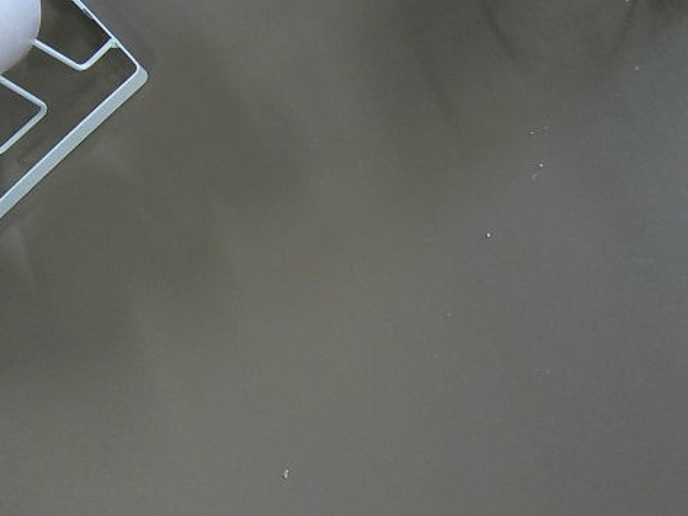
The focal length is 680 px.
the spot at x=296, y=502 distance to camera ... 37.2 cm
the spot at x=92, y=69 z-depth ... 40.1 cm
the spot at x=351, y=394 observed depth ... 37.5 cm
